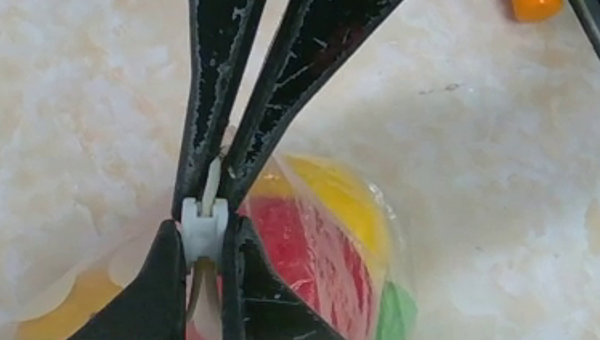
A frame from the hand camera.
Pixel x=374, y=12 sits 11.5 centimeters from the camera.
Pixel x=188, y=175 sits 14.4 centimeters from the camera.
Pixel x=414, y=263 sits 38.3 centimeters from the camera.
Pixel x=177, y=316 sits 9.2 centimeters from the camera.
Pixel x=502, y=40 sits 42.0 centimeters from the camera.
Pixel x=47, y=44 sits 41.7 centimeters from the camera.
